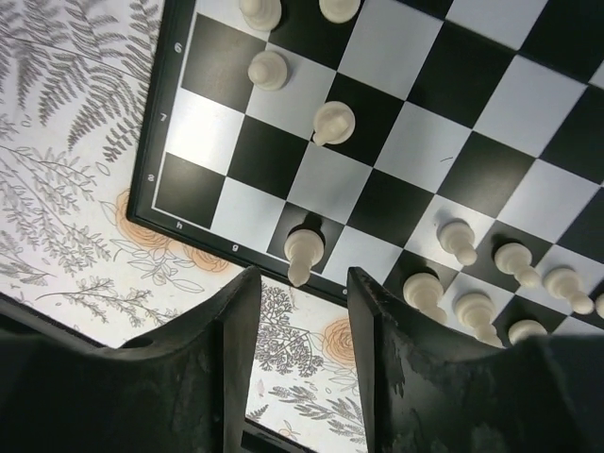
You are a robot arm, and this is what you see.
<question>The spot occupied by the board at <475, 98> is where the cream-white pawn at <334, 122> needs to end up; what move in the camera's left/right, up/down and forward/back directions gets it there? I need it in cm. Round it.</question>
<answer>Right: 6 centimetres / up: 1 centimetre / back: 0 centimetres.</answer>
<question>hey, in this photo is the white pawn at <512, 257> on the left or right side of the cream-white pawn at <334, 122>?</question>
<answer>Right.</answer>
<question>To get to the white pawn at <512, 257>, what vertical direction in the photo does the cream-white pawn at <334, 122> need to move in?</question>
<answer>Down.</answer>
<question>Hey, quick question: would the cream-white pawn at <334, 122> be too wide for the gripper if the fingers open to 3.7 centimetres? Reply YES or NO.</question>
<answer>NO.</answer>
